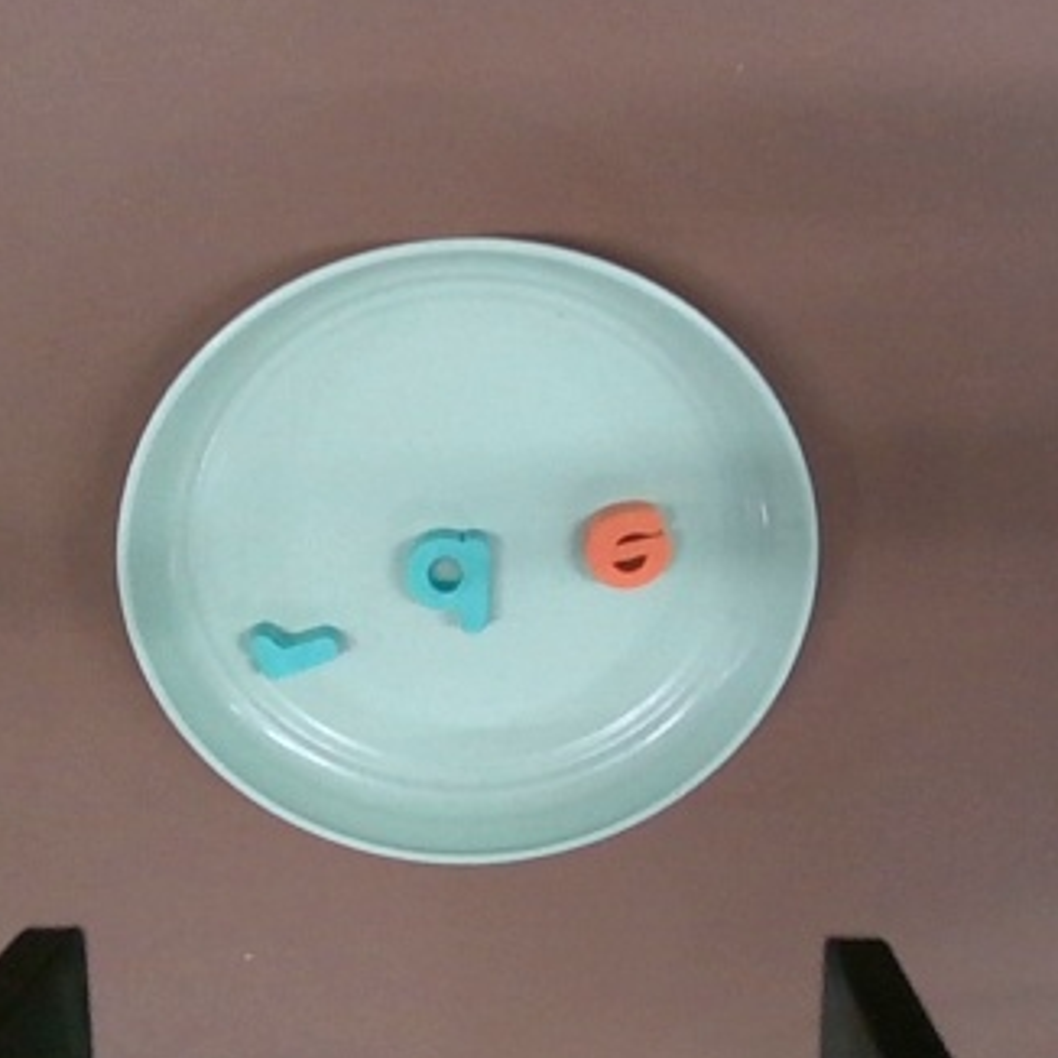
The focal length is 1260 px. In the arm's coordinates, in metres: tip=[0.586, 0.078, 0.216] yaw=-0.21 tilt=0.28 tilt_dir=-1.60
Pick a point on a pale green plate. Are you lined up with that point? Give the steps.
Pale green plate: pixel (494, 387)
Going straight down, the gripper lands at: (466, 432)
Offset right in the image ≈ 0.008 m
Offset up in the image ≈ 0.013 m
Image right, in the arm's axes = (cos(yaw), sin(yaw)) = (cos(-0.21), sin(-0.21)) = (0.978, -0.208)
Image up, in the arm's axes = (-sin(yaw), cos(yaw)) = (0.208, 0.978)
Move = offset right × image right + offset up × image up = 0.008 × (0.978, -0.208) + 0.013 × (0.208, 0.978) = (0.011, 0.011) m
New position = tip + move = (0.586, 0.078) + (0.011, 0.011) = (0.597, 0.089) m
Length of the move = √(0.011² + 0.011²) = 0.016 m
Lined up (within 0.02 m)? 0.016 < 0.02, so yes
